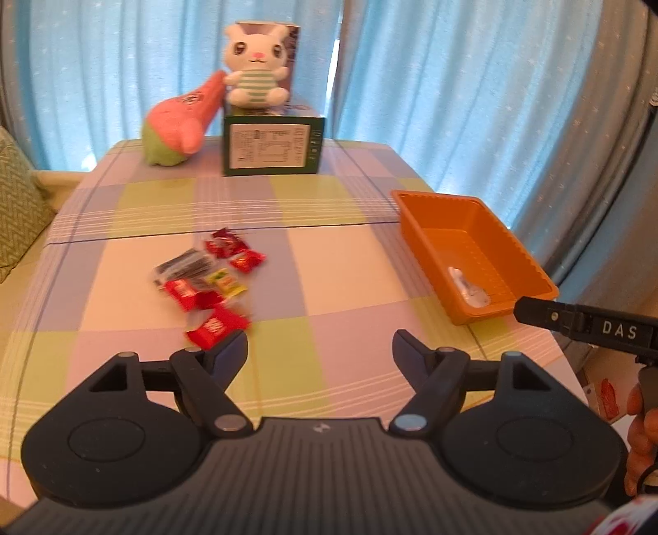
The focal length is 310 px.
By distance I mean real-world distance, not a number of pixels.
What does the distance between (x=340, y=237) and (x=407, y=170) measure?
1.220 feet

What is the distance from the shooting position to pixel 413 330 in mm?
377

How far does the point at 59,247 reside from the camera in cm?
36.8

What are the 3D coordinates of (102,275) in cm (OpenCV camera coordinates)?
(-30.7, 2.1, 35.3)

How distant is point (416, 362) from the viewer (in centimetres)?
11.0

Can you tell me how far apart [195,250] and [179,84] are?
27.40 inches

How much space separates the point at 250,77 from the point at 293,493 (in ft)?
1.992

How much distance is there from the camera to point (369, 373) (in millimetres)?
325

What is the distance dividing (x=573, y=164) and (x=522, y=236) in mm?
413

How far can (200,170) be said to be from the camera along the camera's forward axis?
58.7 cm

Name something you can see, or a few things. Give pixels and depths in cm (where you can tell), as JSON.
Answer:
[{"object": "orange tray", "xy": [531, 264], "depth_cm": 42.6}, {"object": "white rabbit plush", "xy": [255, 68], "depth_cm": 48.8}, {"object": "pink plush", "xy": [181, 119], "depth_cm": 53.8}, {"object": "white wrapper", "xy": [465, 286]}, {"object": "green box", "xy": [274, 144], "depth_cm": 57.0}]

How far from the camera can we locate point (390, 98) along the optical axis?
0.820 meters

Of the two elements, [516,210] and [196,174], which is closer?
[196,174]

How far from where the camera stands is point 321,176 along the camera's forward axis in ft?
2.093

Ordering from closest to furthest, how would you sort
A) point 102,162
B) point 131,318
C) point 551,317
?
1. point 551,317
2. point 131,318
3. point 102,162

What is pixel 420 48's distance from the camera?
69.0cm

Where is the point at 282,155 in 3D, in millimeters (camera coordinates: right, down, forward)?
(-77, -210, 591)

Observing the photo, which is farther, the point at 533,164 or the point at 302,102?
the point at 533,164
